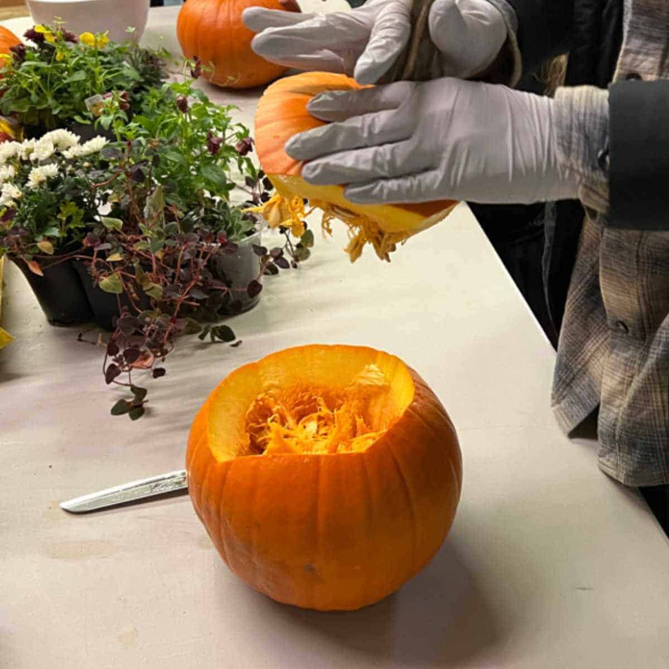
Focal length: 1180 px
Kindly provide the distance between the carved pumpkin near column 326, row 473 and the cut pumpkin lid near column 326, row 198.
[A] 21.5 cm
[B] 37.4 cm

[A] 21.5 cm

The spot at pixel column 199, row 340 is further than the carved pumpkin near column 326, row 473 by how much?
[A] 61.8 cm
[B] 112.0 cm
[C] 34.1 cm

[C] 34.1 cm

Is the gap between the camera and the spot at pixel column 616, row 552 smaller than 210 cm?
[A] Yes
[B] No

[A] Yes

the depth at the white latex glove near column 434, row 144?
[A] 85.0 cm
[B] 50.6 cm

[A] 85.0 cm

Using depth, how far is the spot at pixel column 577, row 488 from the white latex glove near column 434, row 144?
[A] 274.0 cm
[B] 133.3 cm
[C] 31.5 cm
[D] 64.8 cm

[C] 31.5 cm

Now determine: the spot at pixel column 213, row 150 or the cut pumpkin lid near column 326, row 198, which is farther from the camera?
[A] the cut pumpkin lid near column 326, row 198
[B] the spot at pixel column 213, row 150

[B] the spot at pixel column 213, row 150

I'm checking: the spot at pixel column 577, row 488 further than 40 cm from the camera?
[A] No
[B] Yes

[B] Yes

